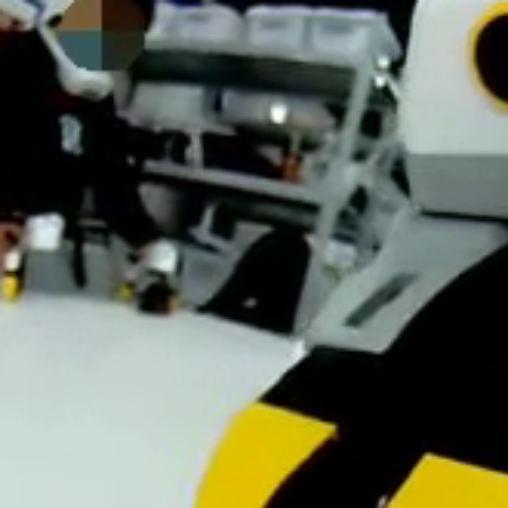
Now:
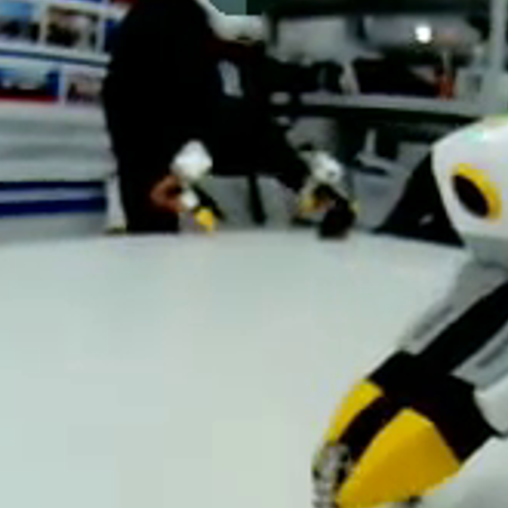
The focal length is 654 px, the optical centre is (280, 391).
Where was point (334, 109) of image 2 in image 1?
[175, 180]
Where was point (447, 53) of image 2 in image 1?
[299, 137]
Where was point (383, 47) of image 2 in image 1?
[235, 123]
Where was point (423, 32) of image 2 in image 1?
[278, 112]
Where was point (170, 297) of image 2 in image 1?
out of view
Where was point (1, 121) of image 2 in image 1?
out of view
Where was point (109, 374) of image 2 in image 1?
out of view
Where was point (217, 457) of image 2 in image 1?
out of view
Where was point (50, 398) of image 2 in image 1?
out of view
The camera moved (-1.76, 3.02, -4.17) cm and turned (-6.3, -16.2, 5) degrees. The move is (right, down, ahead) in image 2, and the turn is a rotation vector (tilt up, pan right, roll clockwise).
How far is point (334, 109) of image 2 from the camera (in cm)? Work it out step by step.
Same point in image 1: (175, 180)
Lens distortion: too large to triangulate
Estimated depth ≈ 258.4 cm
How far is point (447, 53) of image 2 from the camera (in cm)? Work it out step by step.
Same point in image 1: (299, 137)
Lens distortion: too large to triangulate
Estimated depth ≈ 269.5 cm
